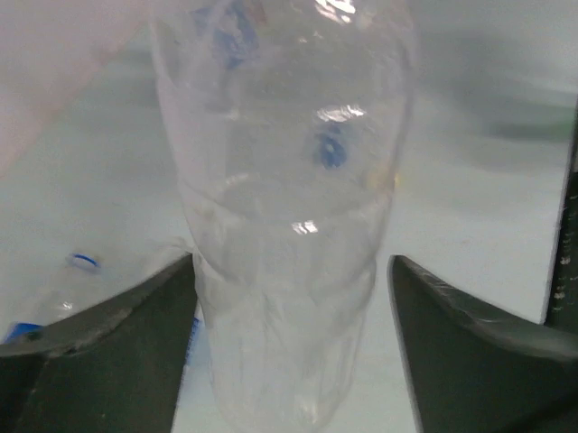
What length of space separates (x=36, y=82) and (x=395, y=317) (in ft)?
2.07

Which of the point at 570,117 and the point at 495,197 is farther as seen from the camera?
the point at 570,117

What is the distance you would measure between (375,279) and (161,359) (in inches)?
10.67

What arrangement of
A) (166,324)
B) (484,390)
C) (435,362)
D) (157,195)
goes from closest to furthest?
1. (484,390)
2. (435,362)
3. (166,324)
4. (157,195)

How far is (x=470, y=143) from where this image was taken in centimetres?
40.8

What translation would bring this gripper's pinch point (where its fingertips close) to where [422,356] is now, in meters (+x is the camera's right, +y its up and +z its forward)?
(0.034, -0.019, -0.048)

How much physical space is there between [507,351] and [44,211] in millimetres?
577

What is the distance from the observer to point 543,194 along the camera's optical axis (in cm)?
35.7

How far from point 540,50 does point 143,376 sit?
548 millimetres

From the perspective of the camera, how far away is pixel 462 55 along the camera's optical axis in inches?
18.98

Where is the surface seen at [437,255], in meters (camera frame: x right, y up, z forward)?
(0.136, -0.036, 0.351)

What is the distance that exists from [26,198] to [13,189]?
38 mm

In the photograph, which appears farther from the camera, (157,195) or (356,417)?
(157,195)

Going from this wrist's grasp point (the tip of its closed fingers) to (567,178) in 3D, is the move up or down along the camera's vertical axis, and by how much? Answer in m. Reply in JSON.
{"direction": "up", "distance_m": 0.055}

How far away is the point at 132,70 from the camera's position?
2.136ft

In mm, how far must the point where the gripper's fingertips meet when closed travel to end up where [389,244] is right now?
239

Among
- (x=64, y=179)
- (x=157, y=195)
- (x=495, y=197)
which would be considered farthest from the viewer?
(x=64, y=179)

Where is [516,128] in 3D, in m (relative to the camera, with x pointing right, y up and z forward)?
(0.241, 0.094, 0.404)

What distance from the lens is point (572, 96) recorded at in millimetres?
409

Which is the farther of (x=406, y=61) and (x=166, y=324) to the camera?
(x=406, y=61)

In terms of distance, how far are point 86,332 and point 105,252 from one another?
0.41m

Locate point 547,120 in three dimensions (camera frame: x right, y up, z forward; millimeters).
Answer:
(273, 102, 400)

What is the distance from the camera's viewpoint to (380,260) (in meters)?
0.36

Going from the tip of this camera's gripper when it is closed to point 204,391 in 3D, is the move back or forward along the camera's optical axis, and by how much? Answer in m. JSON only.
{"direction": "forward", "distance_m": 0.187}

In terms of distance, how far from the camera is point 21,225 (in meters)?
0.51

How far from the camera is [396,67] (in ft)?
1.62

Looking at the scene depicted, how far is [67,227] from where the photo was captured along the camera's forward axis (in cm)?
48.7
